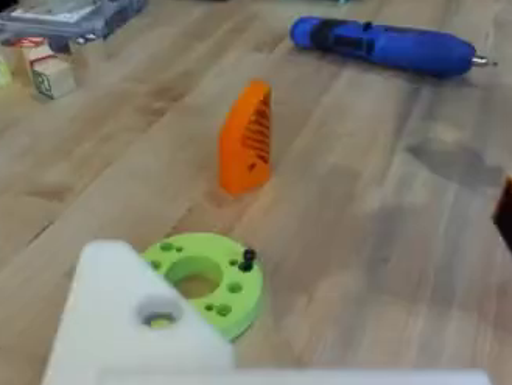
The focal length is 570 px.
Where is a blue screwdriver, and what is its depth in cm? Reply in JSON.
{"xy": [427, 52], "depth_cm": 59.3}
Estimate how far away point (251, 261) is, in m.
0.369
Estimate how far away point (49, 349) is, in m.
0.349
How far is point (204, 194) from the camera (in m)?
0.465
